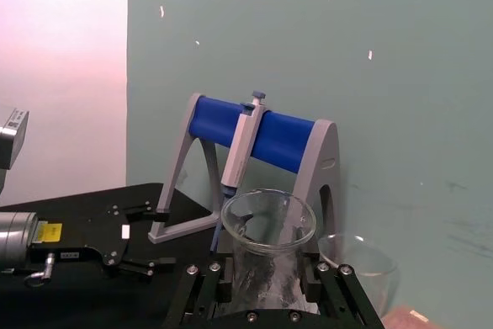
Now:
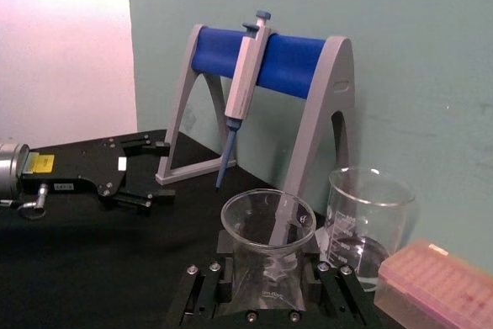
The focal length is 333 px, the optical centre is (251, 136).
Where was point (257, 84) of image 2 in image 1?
[251, 155]
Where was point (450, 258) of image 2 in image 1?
[430, 326]
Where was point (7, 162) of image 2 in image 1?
[20, 233]
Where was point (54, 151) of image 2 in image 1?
[61, 218]
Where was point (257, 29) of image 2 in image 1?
[253, 107]
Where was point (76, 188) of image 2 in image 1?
[81, 256]
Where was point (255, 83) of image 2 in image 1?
[249, 155]
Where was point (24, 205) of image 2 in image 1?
[32, 275]
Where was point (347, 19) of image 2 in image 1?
[332, 99]
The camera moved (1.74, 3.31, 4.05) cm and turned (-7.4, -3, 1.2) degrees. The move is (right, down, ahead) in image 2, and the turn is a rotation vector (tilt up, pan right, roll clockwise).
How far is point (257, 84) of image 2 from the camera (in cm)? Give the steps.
Same point in image 1: (251, 155)
Lens distortion: small
With the camera's turn undone = (251, 155) rotated by (7.4, 3, -1.2) degrees = (268, 112)
Shift in y = 112 - 84 = 28 px
Pixels from centre = 112 - 136 = -24 px
Depth = (focal length · move down - pixels from centre · move ahead) / shift = (333 · 3.31 - (-24) · 4.05) / 28 = (1102.23 - (-97.2)) / 28 = 1199.43 / 28 = 42.8 cm
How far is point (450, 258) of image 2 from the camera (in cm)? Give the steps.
Same point in image 1: (430, 326)
Lens distortion: small
With the camera's turn undone = (430, 326) rotated by (7.4, 3, -1.2) degrees = (445, 273)
Shift in y = 273 - 258 = 15 px
Pixels from centre = 273 - 136 = 137 px
Depth = (focal length · move down - pixels from centre · move ahead) / shift = (333 · 3.31 - 137 · 4.05) / 15 = (1102.23 - 554.85) / 15 = 547.38 / 15 = 36.5 cm
